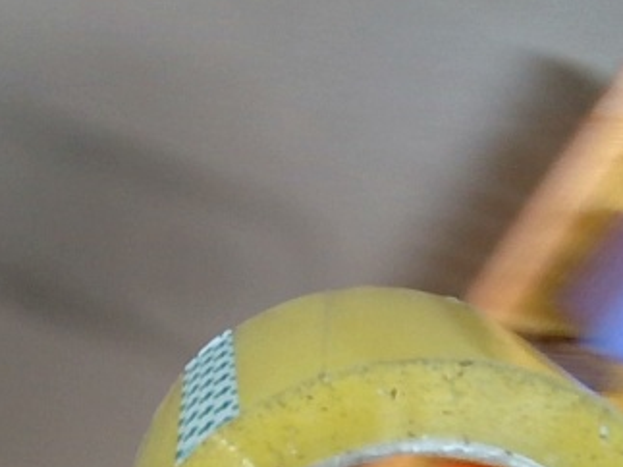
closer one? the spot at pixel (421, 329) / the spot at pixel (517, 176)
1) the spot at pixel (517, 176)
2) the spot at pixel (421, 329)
2)
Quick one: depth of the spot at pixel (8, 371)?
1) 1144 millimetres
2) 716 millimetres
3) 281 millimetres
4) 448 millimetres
4)
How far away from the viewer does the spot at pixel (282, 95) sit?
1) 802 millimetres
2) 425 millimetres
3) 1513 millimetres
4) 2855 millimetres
2)
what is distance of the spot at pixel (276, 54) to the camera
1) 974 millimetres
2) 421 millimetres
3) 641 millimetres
2)
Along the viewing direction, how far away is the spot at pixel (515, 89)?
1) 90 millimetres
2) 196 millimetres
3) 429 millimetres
3)
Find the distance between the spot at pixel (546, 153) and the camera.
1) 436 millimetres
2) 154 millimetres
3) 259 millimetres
1)
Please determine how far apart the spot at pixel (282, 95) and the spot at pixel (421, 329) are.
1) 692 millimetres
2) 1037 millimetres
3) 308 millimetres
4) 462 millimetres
3)
